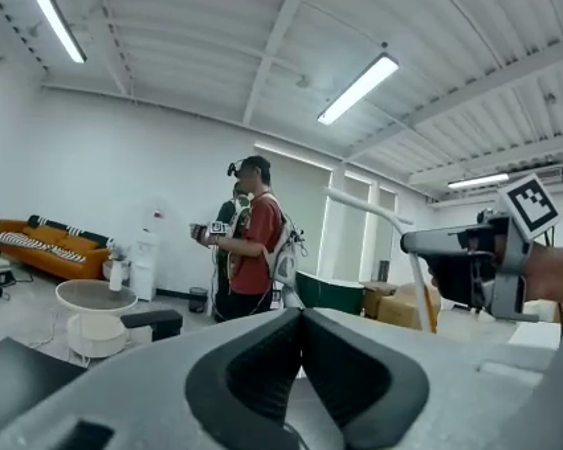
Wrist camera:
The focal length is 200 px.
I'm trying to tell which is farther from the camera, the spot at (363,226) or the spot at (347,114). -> spot at (363,226)
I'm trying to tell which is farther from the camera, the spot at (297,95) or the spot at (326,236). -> spot at (326,236)
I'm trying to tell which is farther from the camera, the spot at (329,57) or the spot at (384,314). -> spot at (384,314)
